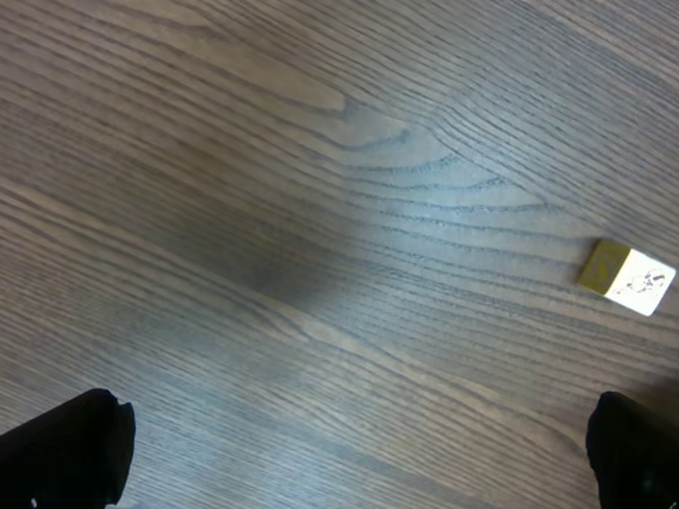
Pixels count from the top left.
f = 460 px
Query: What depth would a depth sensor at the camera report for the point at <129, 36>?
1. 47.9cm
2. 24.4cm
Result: 2
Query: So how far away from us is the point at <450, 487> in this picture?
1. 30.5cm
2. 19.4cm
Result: 1
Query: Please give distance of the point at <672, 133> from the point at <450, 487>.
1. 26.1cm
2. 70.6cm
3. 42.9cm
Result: 1
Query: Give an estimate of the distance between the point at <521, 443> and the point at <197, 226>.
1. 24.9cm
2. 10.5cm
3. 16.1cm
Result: 1
